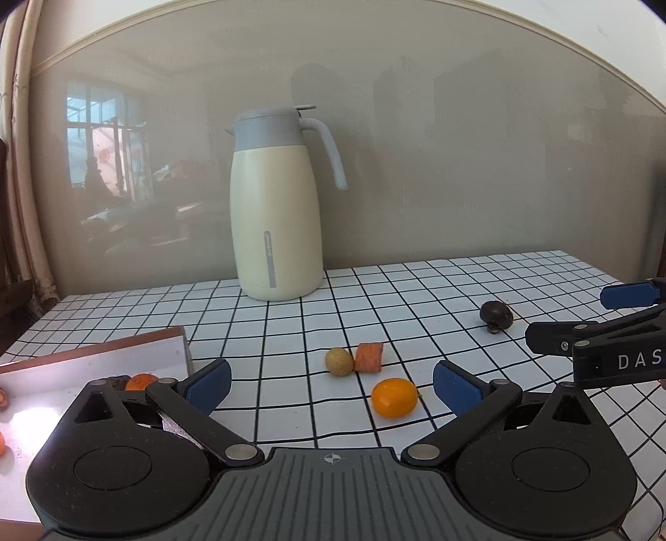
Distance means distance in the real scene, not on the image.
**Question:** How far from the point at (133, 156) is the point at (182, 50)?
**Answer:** ~21.8 cm

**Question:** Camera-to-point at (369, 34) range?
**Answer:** ~41.8 cm

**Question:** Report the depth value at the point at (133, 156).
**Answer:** ~45.0 cm

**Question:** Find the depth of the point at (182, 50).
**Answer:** ~38.7 cm

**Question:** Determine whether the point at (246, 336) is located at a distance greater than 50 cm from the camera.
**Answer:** No

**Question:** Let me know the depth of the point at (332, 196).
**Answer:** ~52.8 cm

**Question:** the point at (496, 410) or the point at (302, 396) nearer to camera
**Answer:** The point at (496, 410)

